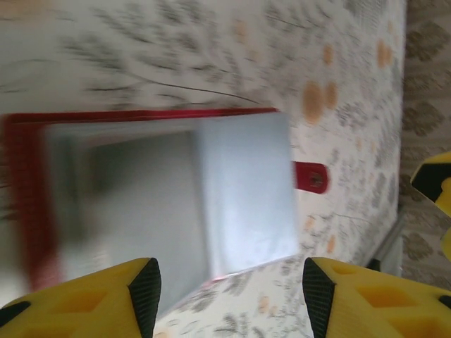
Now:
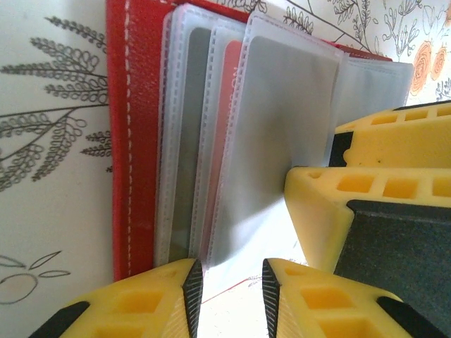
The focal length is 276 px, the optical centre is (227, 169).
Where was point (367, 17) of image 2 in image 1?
[240, 78]
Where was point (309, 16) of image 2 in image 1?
[180, 89]
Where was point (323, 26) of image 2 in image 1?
[196, 93]
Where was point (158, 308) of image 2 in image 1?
on the gripper
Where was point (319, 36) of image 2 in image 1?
[194, 100]
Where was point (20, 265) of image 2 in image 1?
out of view
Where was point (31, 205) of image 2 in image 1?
out of view
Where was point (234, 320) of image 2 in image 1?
out of view
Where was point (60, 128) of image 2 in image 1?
out of view
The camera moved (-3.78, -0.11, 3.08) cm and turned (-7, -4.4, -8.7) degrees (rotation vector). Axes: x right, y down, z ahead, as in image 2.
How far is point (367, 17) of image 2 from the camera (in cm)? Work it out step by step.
In image 1: (240, 78)
Lens distortion: small
Without the rotation = (240, 78) rotated by (7, 4.4, 8.7) degrees = (280, 43)
Parallax in x = 280 - 367 = -87 px
Pixels from centre = 280 - 227 = 53 px
Depth = (focal length · move right - pixels from centre · move ahead) / parallax = (276 · (-3.78) - 53 · 3.08) / (-87) = (-1043.28 - 163.24) / (-87) = -1206.52 / (-87) = 13.9 cm
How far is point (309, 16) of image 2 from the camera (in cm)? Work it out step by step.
In image 1: (180, 89)
Lens distortion: small
Without the rotation = (180, 89) rotated by (7, 4.4, 8.7) degrees = (216, 47)
Parallax in x = 216 - 309 = -93 px
Pixels from centre = 216 - 227 = -11 px
Depth = (focal length · move right - pixels from centre · move ahead) / parallax = (276 · (-3.78) - (-11) · 3.08) / (-93) = (-1043.28 - (-33.88)) / (-93) = -1009.4 / (-93) = 10.9 cm
